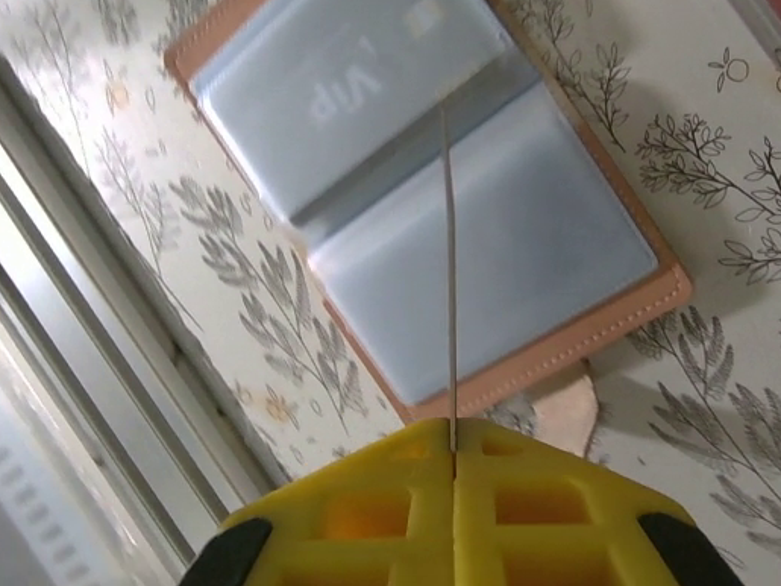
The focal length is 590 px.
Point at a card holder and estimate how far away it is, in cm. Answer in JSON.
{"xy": [366, 25], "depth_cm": 17.6}
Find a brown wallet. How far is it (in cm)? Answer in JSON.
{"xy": [661, 290], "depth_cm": 16.8}
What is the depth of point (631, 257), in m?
0.167
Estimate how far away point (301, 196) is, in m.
0.192
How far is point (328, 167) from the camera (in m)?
0.187
